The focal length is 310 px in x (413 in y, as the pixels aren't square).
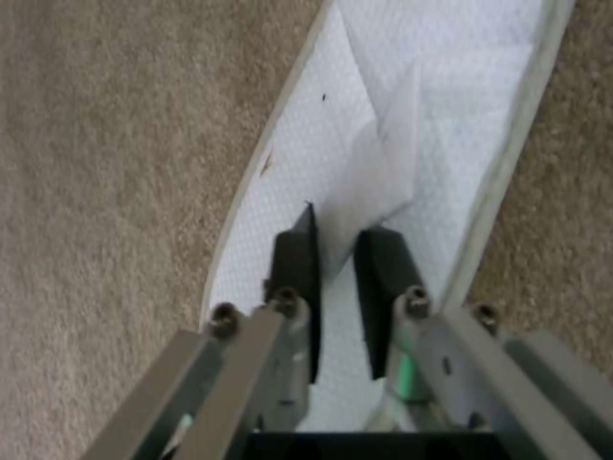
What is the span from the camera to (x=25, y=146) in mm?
278

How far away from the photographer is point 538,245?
0.110 meters

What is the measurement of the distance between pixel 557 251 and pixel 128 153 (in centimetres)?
23.2

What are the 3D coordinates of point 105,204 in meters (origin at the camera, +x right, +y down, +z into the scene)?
(-0.144, -0.013, 0.218)

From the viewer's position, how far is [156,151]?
190mm

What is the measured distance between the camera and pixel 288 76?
0.501 feet

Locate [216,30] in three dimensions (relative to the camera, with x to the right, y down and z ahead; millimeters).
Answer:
(-50, -80, 166)

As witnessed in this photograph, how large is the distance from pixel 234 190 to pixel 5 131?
29.4 cm

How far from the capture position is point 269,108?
15.6 cm

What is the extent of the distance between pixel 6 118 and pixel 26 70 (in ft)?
0.170

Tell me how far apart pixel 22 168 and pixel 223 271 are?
25.3cm

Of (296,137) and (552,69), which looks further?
(296,137)

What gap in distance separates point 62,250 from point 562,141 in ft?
1.062

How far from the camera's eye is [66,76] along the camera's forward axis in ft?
0.791

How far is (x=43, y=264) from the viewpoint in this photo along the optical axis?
26.5 centimetres

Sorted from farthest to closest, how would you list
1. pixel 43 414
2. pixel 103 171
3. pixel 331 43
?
pixel 43 414 > pixel 103 171 > pixel 331 43

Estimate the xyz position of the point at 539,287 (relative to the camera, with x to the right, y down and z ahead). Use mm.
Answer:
(82, 16, 109)

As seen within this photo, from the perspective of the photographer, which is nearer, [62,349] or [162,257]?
[162,257]

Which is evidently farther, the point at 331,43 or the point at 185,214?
the point at 185,214

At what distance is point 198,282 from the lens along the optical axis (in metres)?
0.174

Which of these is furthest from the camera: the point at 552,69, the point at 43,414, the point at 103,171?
the point at 43,414

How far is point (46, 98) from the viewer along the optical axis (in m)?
0.257

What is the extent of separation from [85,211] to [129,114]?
0.074 metres
